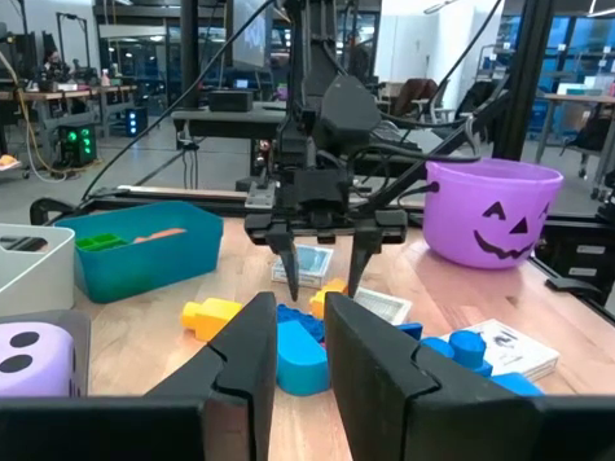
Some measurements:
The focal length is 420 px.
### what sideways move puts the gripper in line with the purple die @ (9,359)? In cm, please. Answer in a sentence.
Laterally, the purple die @ (9,359) lies away from the gripper tips by 15.7 centimetres left.

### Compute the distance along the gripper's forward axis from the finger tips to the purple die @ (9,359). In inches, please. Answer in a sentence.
To be level with the purple die @ (9,359), the gripper must still advance 4.2 inches.

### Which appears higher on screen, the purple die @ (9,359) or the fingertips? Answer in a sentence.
In the photo, the fingertips appear higher than the purple die @ (9,359).

